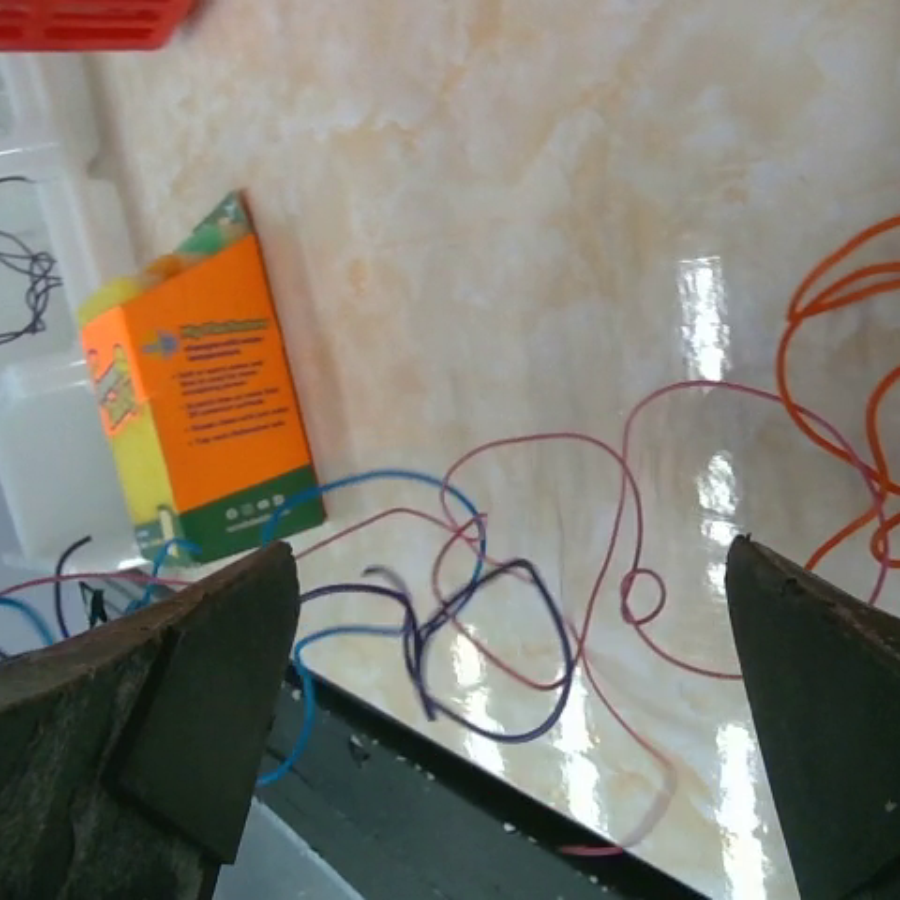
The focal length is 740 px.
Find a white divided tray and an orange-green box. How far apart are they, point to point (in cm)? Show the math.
White divided tray: at (27, 117), depth ≈ 40.4 cm
Orange-green box: at (188, 355), depth ≈ 31.1 cm
Gap in the image plane ≈ 19.8 cm
Depth gap = 40.4 - 31.1 = 9.3 cm
Straight-line distance = √(gap in the image plane² + depth gap²) = √(19.8² + 9.3²) = 21.9 cm
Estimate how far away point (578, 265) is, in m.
0.210
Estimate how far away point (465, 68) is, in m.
0.222
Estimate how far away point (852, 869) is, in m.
0.093
